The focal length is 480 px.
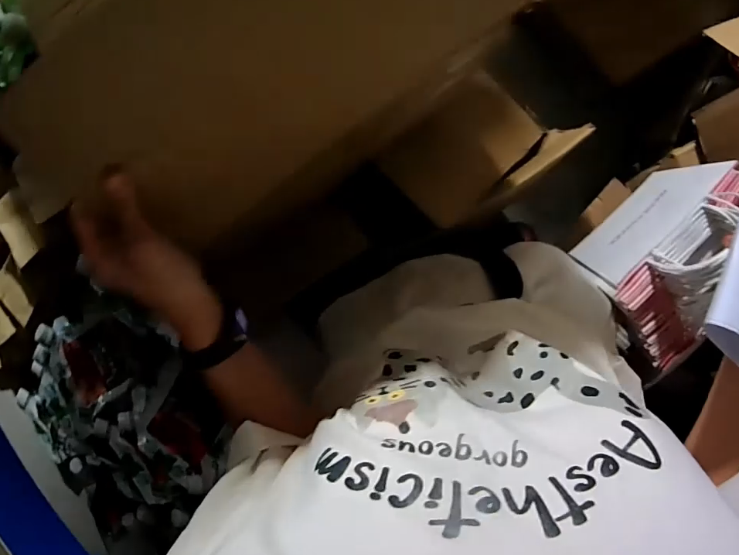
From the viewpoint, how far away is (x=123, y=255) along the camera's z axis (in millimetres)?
285

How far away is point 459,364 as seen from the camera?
0.368m

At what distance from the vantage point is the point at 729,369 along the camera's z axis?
318 mm

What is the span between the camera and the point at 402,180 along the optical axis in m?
0.677

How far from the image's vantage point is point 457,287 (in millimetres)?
472

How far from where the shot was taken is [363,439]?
10.29 inches

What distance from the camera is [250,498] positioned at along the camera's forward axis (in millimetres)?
261

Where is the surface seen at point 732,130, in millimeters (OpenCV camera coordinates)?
(437, -180, 434)

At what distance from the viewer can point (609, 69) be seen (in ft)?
3.137

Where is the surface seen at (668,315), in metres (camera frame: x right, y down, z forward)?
(0.325, 0.046, 0.446)

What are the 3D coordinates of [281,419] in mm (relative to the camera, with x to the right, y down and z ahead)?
(-72, 110, 360)

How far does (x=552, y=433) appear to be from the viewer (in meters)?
0.250
